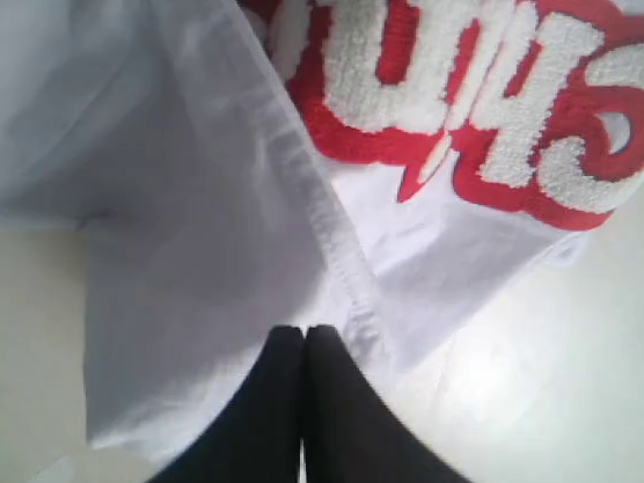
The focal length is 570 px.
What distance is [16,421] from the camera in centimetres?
26.3

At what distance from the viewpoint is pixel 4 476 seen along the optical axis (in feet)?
0.91

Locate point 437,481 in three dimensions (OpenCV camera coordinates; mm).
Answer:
(13, 28, 69)

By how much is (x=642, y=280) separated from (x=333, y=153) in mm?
255

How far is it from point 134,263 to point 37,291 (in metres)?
0.07

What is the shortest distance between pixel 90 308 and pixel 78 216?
3.5 centimetres

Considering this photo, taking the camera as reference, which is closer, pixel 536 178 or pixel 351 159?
pixel 351 159

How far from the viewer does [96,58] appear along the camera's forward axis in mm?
171

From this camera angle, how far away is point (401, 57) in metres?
0.16

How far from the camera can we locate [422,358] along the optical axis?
28.3 cm

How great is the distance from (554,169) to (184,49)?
152 mm

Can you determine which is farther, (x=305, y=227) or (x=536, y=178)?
(x=536, y=178)

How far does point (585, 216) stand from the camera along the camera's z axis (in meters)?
0.24

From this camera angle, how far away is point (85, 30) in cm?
16.7

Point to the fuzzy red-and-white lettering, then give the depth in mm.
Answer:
(477, 82), 188 mm

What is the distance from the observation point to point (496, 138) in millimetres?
221

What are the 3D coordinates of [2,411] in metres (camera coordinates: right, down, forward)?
(-0.143, 0.076, 0.259)

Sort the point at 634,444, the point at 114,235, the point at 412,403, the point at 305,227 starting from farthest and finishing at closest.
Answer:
the point at 634,444 → the point at 412,403 → the point at 114,235 → the point at 305,227
